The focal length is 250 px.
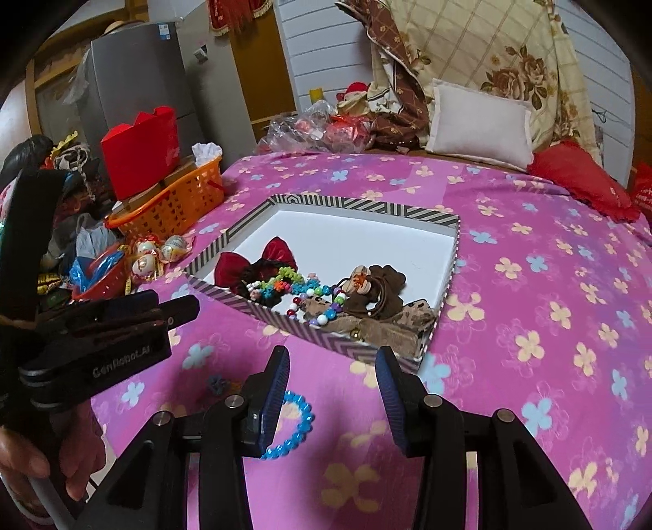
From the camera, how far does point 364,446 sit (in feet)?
0.540

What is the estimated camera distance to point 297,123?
34.18 inches

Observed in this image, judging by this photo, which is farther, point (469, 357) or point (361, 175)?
point (361, 175)

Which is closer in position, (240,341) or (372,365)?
(372,365)

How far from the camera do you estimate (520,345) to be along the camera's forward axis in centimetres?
19.2

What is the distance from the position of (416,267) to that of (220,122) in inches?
64.77

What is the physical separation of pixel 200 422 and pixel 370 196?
0.438 metres

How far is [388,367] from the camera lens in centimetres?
10.0

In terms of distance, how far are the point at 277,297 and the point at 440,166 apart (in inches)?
20.41

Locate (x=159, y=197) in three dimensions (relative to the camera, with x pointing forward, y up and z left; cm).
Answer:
(39.4, 18.3, 33.7)

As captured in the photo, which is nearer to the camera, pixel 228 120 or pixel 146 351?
pixel 146 351

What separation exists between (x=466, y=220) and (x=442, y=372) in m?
0.272

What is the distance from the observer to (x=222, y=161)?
1489 millimetres

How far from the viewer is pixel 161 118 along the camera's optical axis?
0.353m

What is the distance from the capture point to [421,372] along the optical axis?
7.90 inches

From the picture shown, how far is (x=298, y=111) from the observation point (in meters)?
1.072

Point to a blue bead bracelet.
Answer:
[302, 426]

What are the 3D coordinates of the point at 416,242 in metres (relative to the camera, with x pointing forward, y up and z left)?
(0.323, 0.064, -0.120)
